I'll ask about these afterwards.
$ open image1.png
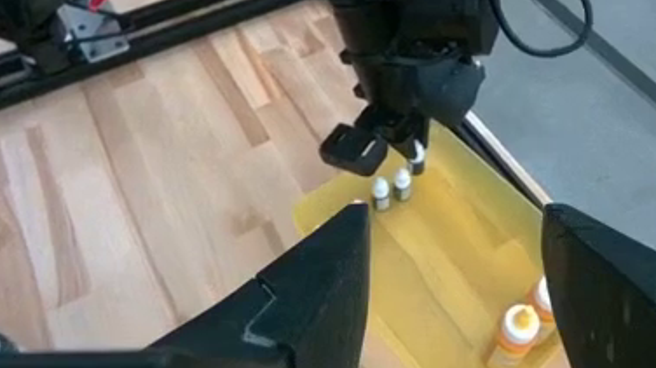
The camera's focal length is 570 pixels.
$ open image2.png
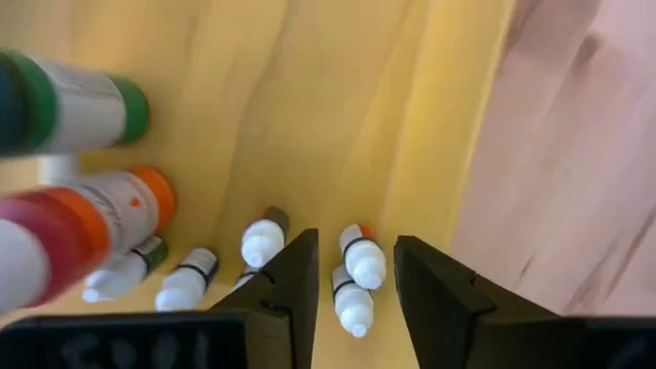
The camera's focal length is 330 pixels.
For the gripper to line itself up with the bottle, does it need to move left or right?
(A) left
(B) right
(A) left

